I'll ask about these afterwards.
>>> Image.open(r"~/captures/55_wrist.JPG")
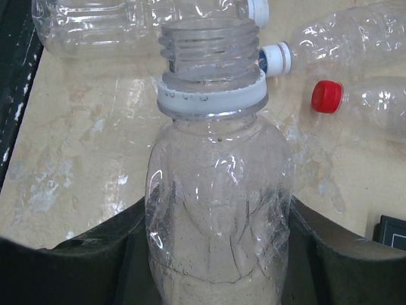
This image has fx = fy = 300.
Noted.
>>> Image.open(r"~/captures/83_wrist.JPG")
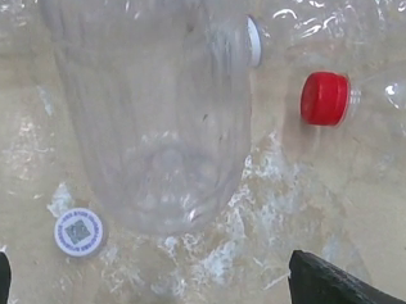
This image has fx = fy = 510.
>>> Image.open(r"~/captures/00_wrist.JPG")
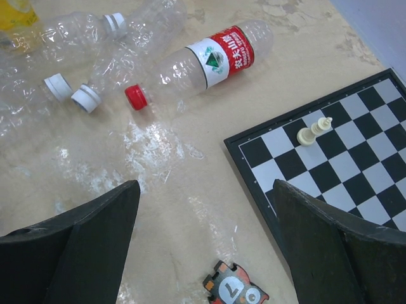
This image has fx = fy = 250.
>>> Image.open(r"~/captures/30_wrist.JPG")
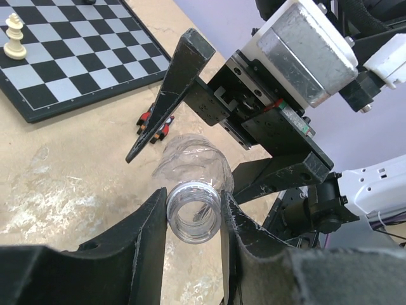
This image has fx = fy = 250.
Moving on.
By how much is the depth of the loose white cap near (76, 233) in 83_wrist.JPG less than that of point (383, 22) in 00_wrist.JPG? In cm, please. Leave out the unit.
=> 14.9
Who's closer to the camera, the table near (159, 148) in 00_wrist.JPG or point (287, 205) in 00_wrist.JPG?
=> point (287, 205) in 00_wrist.JPG
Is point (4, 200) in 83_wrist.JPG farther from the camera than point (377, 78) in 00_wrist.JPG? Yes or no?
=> No
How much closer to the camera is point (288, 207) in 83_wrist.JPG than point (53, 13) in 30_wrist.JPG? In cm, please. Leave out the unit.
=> 9.5
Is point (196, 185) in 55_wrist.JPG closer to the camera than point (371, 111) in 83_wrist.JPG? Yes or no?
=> Yes
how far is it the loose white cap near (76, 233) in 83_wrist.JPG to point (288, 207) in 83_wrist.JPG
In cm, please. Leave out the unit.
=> 13.3
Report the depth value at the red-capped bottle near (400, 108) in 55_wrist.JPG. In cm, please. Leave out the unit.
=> 27.0
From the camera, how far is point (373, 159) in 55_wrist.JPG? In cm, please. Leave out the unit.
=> 31.3
